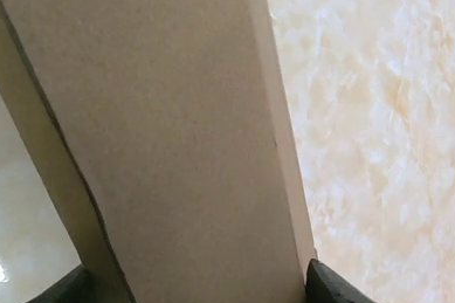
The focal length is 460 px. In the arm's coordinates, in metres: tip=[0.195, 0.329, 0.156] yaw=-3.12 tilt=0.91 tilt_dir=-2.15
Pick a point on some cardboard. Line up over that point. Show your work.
Cardboard: at (124, 38)
Spot straight below the gripper: (208, 270)
Offset right in the image ≈ -0.042 m
Offset up in the image ≈ 0.063 m
Image right, in the arm's axes = (cos(yaw), sin(yaw)) = (cos(-3.12), sin(-3.12)) = (-1.000, -0.022)
Image up, in the arm's axes = (-sin(yaw), cos(yaw)) = (0.022, -1.000)
Move = offset right × image right + offset up × image up = -0.042 × (-1.000, -0.022) + 0.063 × (0.022, -1.000) = (0.043, -0.062) m
New position = tip + move = (0.195, 0.329) + (0.043, -0.062) = (0.238, 0.267) m
Distance to move = √(0.043² + (-0.062)²) = 0.075 m
Already lined up (within 0.02 m)? 0.075 ≥ 0.02, so no
